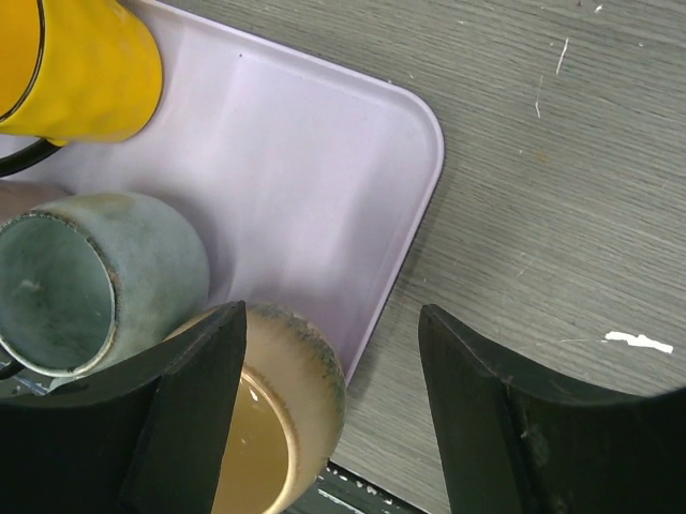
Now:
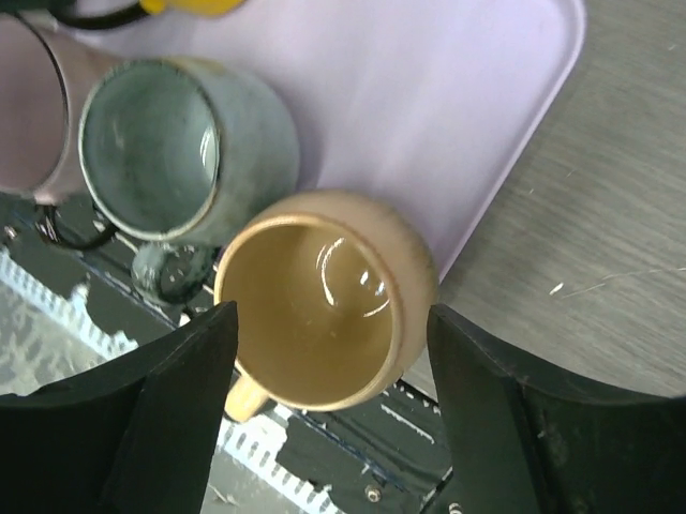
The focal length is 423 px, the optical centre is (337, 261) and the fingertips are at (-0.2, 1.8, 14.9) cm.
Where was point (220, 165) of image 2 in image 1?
[116, 306]
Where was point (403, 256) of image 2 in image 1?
[294, 375]
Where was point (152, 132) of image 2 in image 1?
[53, 276]
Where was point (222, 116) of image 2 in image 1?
[113, 261]
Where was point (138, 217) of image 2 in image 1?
[46, 356]
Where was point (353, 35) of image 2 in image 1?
[247, 150]
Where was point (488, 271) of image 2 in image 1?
[397, 355]
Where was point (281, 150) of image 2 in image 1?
[184, 271]
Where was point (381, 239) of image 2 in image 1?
[270, 363]
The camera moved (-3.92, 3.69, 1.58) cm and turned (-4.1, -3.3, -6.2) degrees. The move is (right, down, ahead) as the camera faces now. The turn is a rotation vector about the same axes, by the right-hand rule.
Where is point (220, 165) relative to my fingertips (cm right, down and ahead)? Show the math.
Match in image 1: (116, 306)
Lens distortion: small
Without the rotation = (116, 306) rotated by (4.1, 3.3, 6.2) degrees = (145, 253)
Shift in y = 253 - 165 = 88 px
Pixels from centre = 253 - 261 = -8 px
Depth = (focal length · move down - pixels from centre · move ahead) / shift = (423 · 3.69 - (-8) · 1.58) / 88 = (1560.87 - (-12.64)) / 88 = 1573.51 / 88 = 17.9 cm
Right of the camera = (x - centre x) · depth / focal length = (220 - 337) · 17.9 / 423 = -5.0 cm
Down from the camera = (y - centre y) · depth / focal length = (165 - 261) · 17.9 / 423 = -4.1 cm
Offset = (right, down, depth) - fingertips = (-5.0, -4.1, 17.9) - (-0.2, 1.8, 14.9) = (-4.8, -5.9, 3.0) cm
Between the fingers? no
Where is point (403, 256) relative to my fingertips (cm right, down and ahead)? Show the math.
Match in image 1: (294, 375)
Lens distortion: small
Without the rotation = (294, 375) rotated by (4.1, 3.3, 6.2) degrees = (309, 339)
Shift in x = 309 - 403 = -94 px
Pixels from centre = 309 - 337 = -28 px
Depth = (focal length · move right - pixels from centre · move ahead) / shift = (423 · (-3.92) - (-28) · 1.58) / (-94) = (-1658.16 - (-44.24)) / (-94) = -1613.92 / (-94) = 17.2 cm
Right of the camera = (x - centre x) · depth / focal length = (403 - 337) · 17.2 / 423 = 2.7 cm
Down from the camera = (y - centre y) · depth / focal length = (256 - 261) · 17.2 / 423 = -0.2 cm
Offset = (right, down, depth) - fingertips = (2.7, -0.2, 17.2) - (-0.2, 1.8, 14.9) = (2.9, -2.0, 2.3) cm
Between the fingers? no
